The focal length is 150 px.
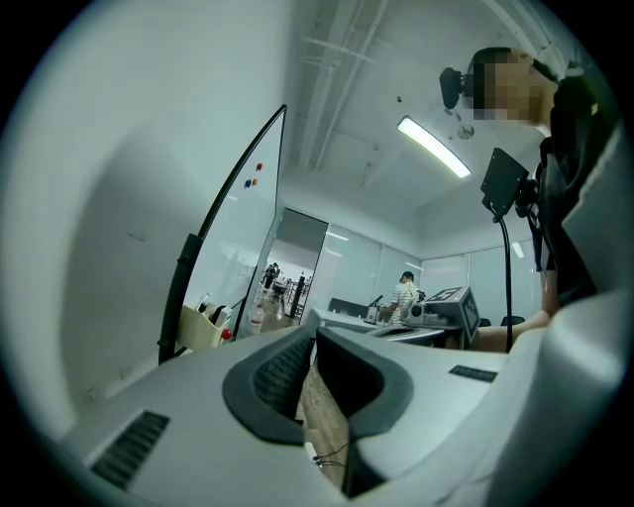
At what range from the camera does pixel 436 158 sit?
5.990 ft

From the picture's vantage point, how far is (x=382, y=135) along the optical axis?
5.869ft

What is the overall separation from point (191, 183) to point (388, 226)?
126.16 inches

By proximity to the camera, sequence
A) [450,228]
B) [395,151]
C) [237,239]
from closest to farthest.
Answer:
1. [237,239]
2. [395,151]
3. [450,228]

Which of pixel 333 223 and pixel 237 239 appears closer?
pixel 237 239

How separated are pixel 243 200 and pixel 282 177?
2.496m

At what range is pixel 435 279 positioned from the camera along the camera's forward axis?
8.485 ft

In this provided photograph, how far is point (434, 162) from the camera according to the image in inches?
75.18

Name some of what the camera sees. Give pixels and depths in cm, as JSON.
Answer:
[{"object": "whiteboard", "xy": [242, 227], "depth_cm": 57.3}]

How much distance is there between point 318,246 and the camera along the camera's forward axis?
266.0cm

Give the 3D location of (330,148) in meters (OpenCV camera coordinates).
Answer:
(0.256, -1.839, 2.304)

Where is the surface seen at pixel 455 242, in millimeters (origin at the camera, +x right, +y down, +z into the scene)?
(2748, -206, 2315)

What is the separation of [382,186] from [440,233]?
5.318 feet

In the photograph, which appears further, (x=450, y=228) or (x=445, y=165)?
(x=450, y=228)

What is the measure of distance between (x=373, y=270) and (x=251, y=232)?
251.7 cm

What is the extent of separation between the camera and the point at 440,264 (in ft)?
8.425

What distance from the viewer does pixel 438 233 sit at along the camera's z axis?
272.5 centimetres

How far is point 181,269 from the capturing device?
0.250m
